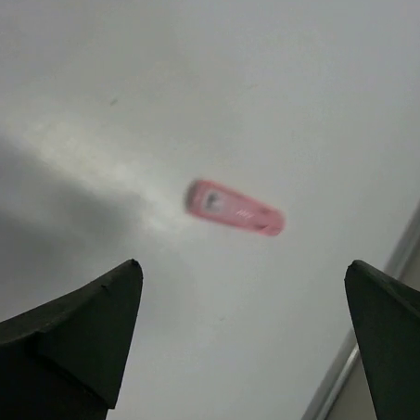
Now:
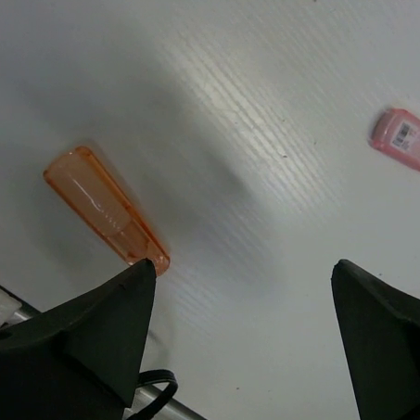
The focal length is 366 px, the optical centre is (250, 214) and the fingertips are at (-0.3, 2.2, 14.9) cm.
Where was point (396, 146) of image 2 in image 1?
[209, 211]
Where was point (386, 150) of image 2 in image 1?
[202, 215]
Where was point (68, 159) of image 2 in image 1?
out of view
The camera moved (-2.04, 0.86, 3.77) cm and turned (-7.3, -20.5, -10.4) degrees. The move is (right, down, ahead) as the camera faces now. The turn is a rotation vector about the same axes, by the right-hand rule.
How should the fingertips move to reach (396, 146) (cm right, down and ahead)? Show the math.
Same point in image 1: (209, 211)
Lens distortion: small
With the camera's turn undone = (209, 211) rotated by (7.3, 20.5, 10.4) degrees = (347, 168)
Shift in x = 347 - 396 = -49 px
Pixels from centre = 347 - 250 = 97 px
Depth = (focal length * move right - pixels from centre * move ahead) / shift = (366 * (-2.04) - 97 * 3.77) / (-49) = (-746.64 - 365.69) / (-49) = -1112.33 / (-49) = 22.7 cm
Right of the camera = (x - centre x) * depth / focal length = (396 - 250) * 22.7 / 366 = 9.1 cm
Down from the camera = (y - centre y) * depth / focal length = (146 - 214) * 22.7 / 366 = -4.2 cm
From the fingertips = (right, down, depth) - fingertips = (9.1, -4.2, 22.7) - (-0.3, 2.2, 14.9) = (9.4, -6.4, 7.8) cm
Between the fingers? no
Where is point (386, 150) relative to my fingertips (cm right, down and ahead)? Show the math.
Same point in image 1: (202, 215)
Lens distortion: small
With the camera's turn undone = (202, 215) rotated by (7.3, 20.5, 10.4) degrees = (339, 171)
Shift in x = 339 - 386 = -47 px
Pixels from centre = 339 - 250 = 89 px
Depth = (focal length * move right - pixels from centre * move ahead) / shift = (366 * (-2.04) - 89 * 3.77) / (-47) = (-746.64 - 335.53) / (-47) = -1082.17 / (-47) = 23.0 cm
Right of the camera = (x - centre x) * depth / focal length = (386 - 250) * 23.0 / 366 = 8.5 cm
Down from the camera = (y - centre y) * depth / focal length = (150 - 214) * 23.0 / 366 = -4.0 cm
From the fingertips = (right, down, depth) - fingertips = (8.5, -4.0, 23.0) - (-0.3, 2.2, 14.9) = (8.8, -6.2, 8.1) cm
Between the fingers? no
